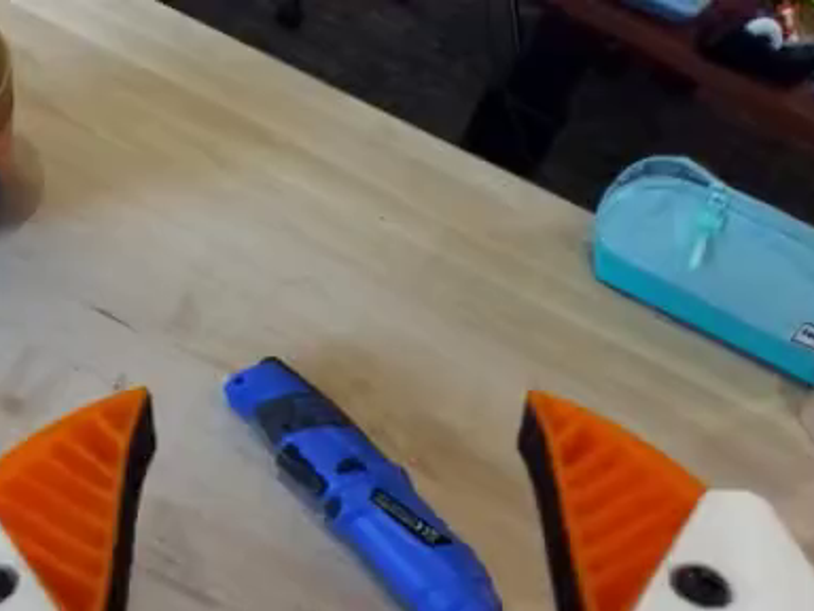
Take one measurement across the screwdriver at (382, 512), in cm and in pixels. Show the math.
Physical size ≈ 5.0 cm
Edges: (346, 545), (413, 485)
Apparent size = √((413 − 346)² + (545 − 485)²) = 90 px
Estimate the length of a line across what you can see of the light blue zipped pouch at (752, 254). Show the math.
Physical size ≈ 10.2 cm
Edges: (710, 335), (777, 210)
Apparent size = √((777 − 710)² + (335 − 210)²) = 142 px
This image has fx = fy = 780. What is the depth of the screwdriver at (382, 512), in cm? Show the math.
Depth = focal length × physical size ÷ apparent size = 780 × 5.0 ÷ 90 = 43.3 cm
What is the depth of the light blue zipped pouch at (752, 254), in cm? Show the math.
Depth = focal length × physical size ÷ apparent size = 780 × 10.2 ÷ 142 = 56.0 cm
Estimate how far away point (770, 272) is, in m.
0.57
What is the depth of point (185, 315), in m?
0.51
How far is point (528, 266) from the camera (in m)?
0.61
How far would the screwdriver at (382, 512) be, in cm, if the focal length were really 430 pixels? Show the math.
Depth = focal length × physical size ÷ apparent size = 430 × 5.0 ÷ 90 = 23.9 cm
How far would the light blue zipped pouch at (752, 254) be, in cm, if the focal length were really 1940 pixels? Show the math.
Depth = focal length × physical size ÷ apparent size = 1940 × 10.2 ÷ 142 = 139.4 cm
